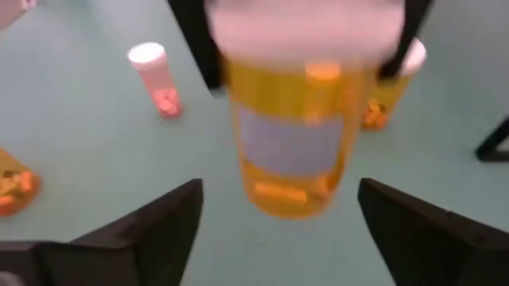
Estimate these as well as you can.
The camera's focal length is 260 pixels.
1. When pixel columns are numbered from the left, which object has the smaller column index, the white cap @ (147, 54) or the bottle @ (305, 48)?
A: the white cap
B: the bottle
A
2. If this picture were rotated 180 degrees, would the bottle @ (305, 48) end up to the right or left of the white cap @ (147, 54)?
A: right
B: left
B
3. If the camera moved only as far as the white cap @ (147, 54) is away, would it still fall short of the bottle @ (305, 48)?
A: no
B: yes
A
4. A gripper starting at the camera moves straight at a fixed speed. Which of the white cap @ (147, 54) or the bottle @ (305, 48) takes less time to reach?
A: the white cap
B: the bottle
B
